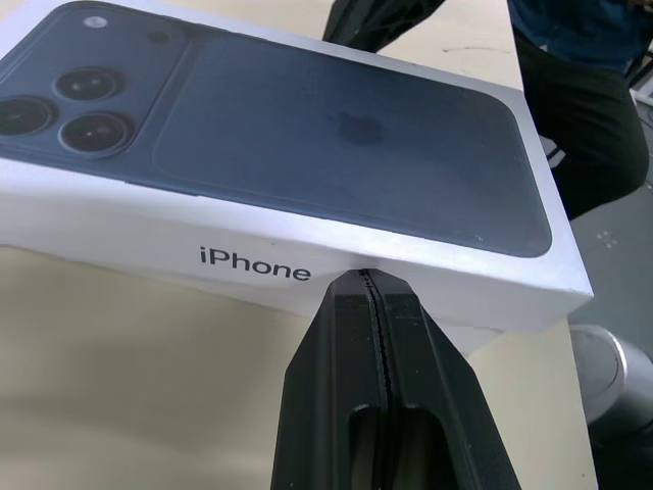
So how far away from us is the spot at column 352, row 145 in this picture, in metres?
The depth of the spot at column 352, row 145 is 0.111 m.
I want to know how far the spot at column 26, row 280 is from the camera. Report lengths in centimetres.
The range from the camera to the spot at column 26, row 280 is 12.1 cm.
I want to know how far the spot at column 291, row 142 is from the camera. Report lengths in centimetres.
From where the picture was taken, the spot at column 291, row 142 is about 10.7 cm away.
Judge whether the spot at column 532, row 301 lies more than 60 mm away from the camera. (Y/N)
Y.
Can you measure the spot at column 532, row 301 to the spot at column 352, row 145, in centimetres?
A straight line from the spot at column 532, row 301 to the spot at column 352, row 145 would be 6.2 cm long.
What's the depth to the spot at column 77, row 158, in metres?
The distance between the lens and the spot at column 77, row 158 is 0.093 m.
